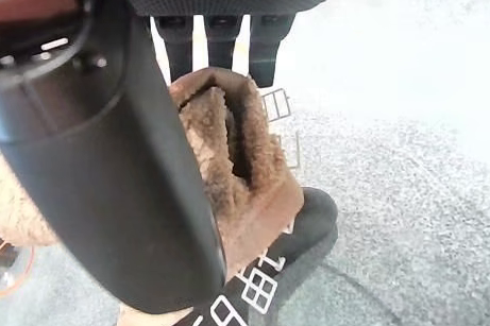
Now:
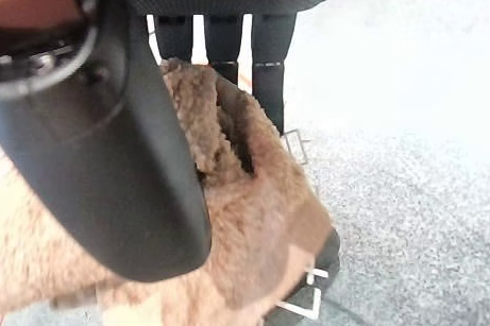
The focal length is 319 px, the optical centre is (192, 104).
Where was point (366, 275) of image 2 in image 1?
[362, 242]
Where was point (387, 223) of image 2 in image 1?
[383, 194]
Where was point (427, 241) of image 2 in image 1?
[421, 210]
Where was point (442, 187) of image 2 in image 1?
[437, 159]
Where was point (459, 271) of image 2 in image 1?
[451, 237]
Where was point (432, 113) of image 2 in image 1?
[429, 89]
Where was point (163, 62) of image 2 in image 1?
hidden
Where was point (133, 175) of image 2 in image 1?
on the gripper
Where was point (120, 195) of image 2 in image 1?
on the gripper
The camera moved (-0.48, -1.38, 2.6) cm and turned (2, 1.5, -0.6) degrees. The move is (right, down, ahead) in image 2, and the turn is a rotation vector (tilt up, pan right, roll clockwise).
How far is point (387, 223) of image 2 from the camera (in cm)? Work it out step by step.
Match in image 1: (383, 194)
Lens distortion: small
Without the rotation = (383, 194) rotated by (-2, -1.5, 0.6) degrees = (373, 207)
Shift in y = 207 − 223 = -16 px
Pixels from centre = 207 − 104 = 103 px
Depth = (focal length × move down − pixels from centre × move ahead) ÷ shift = (319 × (-1.38) − 103 × 2.6) ÷ (-16) = (-440.22 − 267.8) ÷ (-16) = -708.02 ÷ (-16) = 44.3 cm
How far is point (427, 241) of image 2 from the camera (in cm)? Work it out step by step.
Match in image 1: (421, 210)
Lens distortion: small
Without the rotation = (421, 210) rotated by (-2, -1.5, 0.6) degrees = (410, 223)
Shift in y = 223 − 241 = -18 px
Pixels from centre = 223 − 104 = 119 px
Depth = (focal length × move down − pixels from centre × move ahead) ÷ shift = (319 × (-1.38) − 119 × 2.6) ÷ (-18) = (-440.22 − 309.4) ÷ (-18) = -749.62 ÷ (-18) = 41.6 cm
